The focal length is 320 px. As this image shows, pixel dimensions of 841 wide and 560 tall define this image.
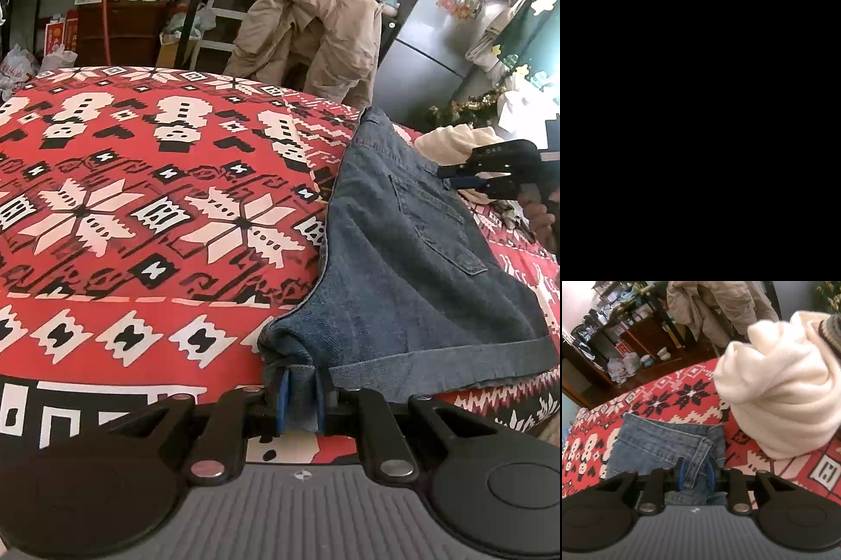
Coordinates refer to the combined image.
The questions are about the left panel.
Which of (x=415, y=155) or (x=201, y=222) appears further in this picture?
(x=415, y=155)

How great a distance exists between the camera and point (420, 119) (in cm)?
149.7

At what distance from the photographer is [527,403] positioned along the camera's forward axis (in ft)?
0.759

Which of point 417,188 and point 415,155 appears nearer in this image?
point 417,188

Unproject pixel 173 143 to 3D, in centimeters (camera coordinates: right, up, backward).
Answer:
(-10.8, 13.8, -29.1)

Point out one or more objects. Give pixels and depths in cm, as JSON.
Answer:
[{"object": "red patterned blanket", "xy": [131, 224], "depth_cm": 21.6}]

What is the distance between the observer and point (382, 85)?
1.411m

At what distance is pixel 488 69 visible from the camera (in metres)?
1.112

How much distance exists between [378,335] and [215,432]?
0.152 metres

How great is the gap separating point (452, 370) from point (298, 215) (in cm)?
17.9

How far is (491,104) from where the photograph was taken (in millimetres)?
1159

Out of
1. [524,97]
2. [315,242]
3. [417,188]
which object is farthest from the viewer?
[524,97]

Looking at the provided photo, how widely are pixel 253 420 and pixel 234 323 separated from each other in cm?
11.0

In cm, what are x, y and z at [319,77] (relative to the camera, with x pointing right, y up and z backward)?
(12.8, 72.5, -97.4)

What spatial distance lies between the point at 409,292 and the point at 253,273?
12.3 centimetres

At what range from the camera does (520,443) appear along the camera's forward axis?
5.4 cm

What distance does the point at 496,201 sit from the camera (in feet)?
1.534

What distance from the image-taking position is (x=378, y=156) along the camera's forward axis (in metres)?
0.339
